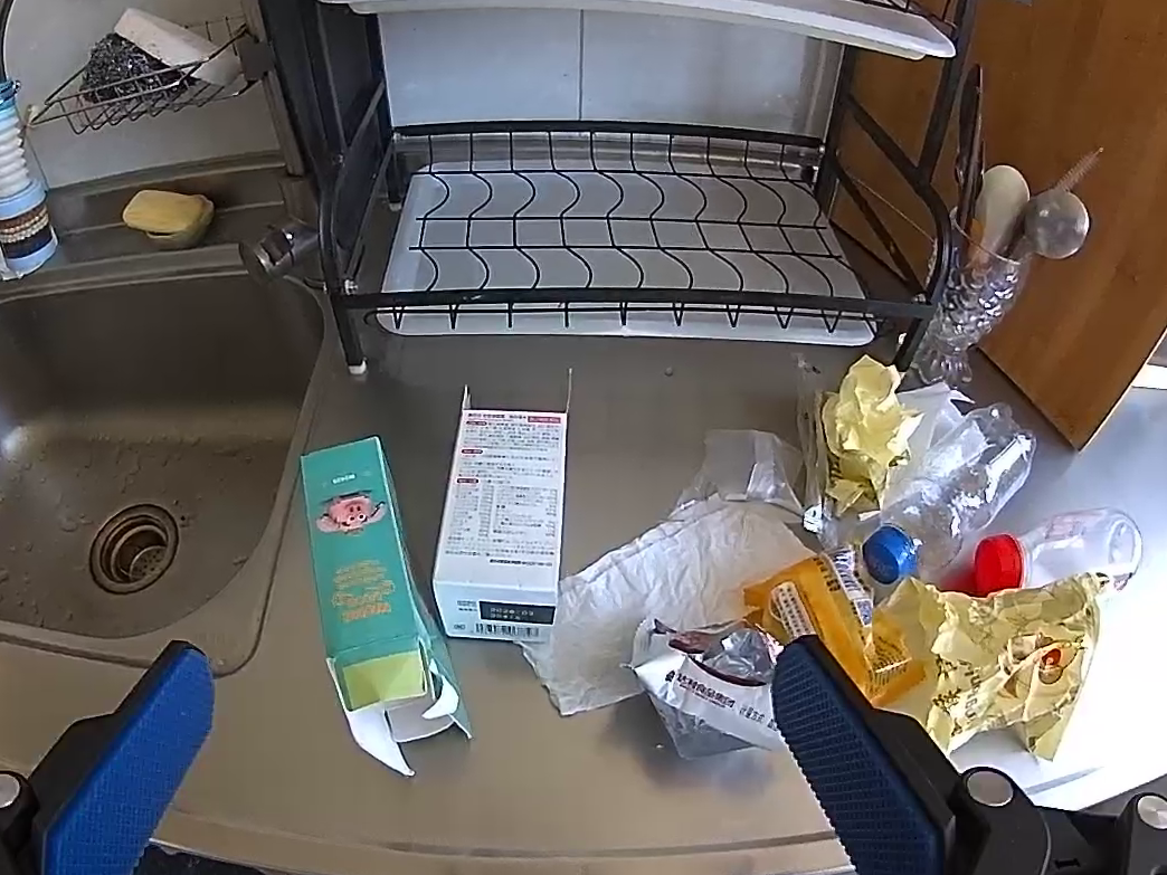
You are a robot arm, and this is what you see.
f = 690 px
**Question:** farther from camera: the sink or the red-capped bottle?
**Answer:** sink

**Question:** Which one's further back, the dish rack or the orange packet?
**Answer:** dish rack

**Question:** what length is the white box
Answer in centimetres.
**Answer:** 12.4

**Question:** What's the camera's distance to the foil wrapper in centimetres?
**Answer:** 28.0

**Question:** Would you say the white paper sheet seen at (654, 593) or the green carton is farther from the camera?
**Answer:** white paper sheet

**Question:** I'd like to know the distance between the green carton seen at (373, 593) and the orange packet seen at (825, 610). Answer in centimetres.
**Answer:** 22.2

